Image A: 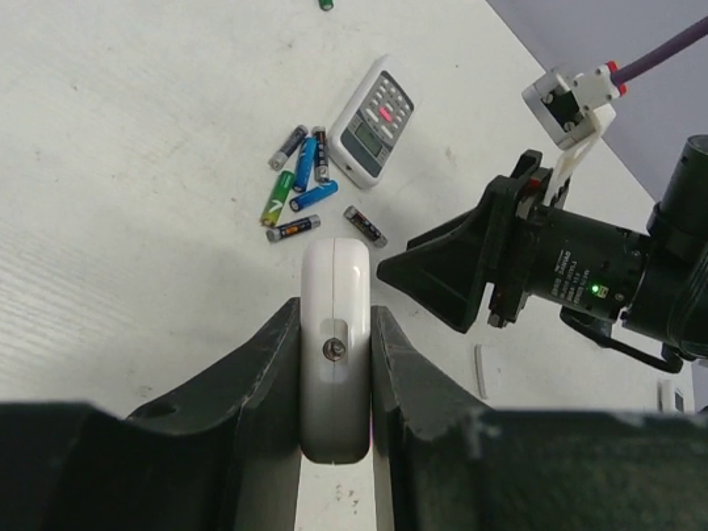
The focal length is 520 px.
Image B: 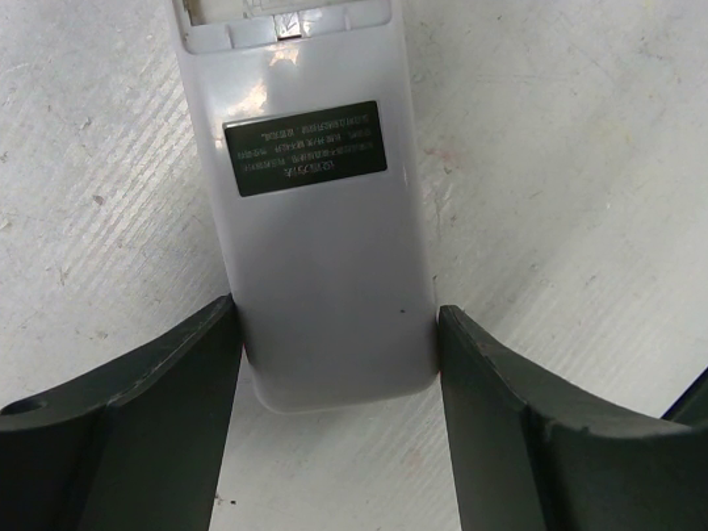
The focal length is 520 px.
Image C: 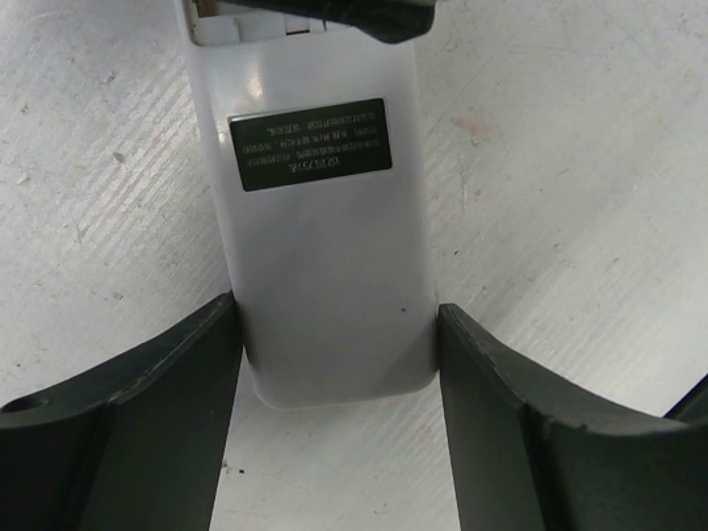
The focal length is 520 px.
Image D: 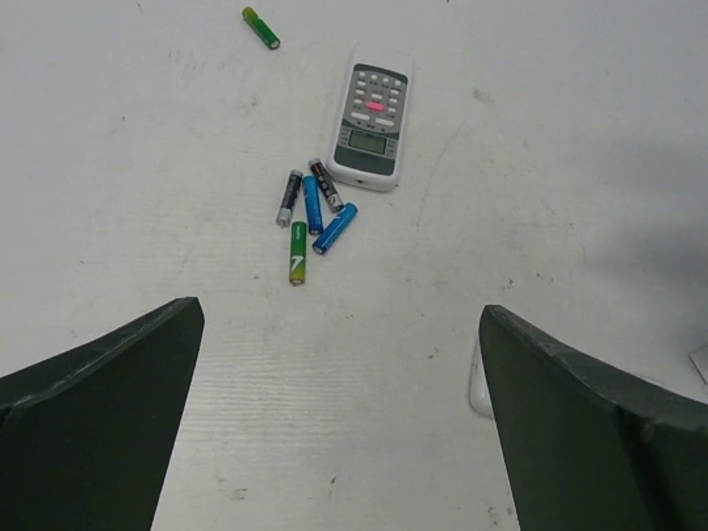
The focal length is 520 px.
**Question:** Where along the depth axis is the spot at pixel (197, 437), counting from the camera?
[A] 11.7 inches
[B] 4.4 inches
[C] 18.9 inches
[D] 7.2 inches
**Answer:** A

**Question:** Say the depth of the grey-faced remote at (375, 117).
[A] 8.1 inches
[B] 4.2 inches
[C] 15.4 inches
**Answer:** C

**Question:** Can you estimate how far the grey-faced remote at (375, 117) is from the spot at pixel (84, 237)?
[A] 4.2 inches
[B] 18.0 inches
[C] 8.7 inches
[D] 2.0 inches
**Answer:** C

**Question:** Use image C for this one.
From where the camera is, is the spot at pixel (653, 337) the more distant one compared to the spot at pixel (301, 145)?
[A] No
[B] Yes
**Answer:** B

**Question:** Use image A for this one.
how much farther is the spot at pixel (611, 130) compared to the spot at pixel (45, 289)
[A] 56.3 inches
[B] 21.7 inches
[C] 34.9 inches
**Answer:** B

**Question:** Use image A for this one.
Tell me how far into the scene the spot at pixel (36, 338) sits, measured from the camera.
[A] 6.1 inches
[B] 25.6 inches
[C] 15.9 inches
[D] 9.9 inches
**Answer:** D

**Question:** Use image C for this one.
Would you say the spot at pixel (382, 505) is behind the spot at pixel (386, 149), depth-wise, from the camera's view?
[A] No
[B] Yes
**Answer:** B

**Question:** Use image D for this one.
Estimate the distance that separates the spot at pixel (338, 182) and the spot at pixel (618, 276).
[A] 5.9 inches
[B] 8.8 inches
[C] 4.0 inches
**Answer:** B

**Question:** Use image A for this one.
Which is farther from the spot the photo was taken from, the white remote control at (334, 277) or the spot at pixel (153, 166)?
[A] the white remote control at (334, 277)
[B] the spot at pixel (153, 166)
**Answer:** B

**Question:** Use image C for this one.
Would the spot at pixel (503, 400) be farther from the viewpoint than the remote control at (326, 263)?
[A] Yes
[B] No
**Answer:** B

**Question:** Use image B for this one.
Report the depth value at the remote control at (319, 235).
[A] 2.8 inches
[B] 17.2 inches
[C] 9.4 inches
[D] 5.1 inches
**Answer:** D

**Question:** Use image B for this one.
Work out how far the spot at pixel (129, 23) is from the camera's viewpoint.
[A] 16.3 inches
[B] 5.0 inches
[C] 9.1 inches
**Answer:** B

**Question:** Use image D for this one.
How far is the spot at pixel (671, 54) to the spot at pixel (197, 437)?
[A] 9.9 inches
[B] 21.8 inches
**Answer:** B

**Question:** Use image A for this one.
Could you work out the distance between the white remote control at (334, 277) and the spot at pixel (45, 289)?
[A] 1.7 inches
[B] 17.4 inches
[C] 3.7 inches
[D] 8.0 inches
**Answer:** D

